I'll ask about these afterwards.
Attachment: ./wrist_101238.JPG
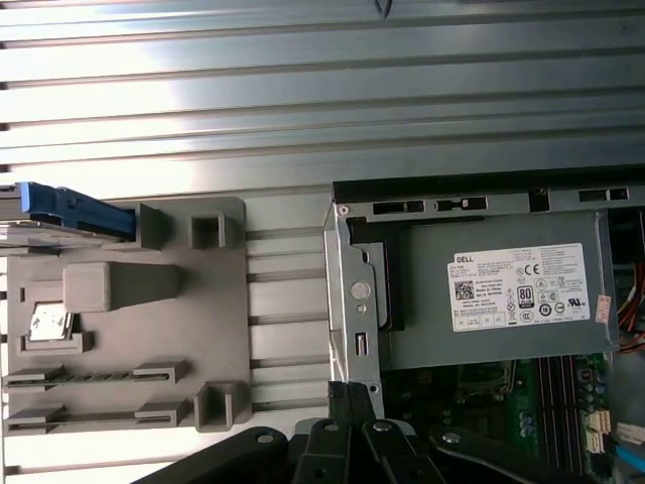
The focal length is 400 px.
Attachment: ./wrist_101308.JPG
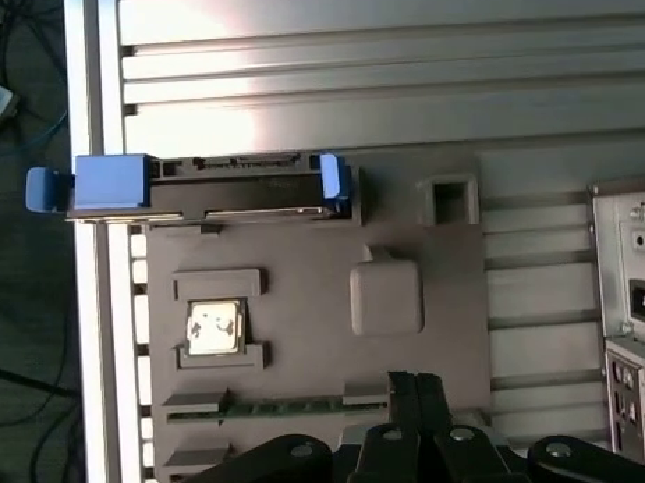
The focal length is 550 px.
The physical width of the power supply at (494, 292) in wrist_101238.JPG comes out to 3.0 in.
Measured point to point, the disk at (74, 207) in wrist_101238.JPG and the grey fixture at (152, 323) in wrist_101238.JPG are 5.9 in apart.
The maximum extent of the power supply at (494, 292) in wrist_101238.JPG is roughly 4.7 in.
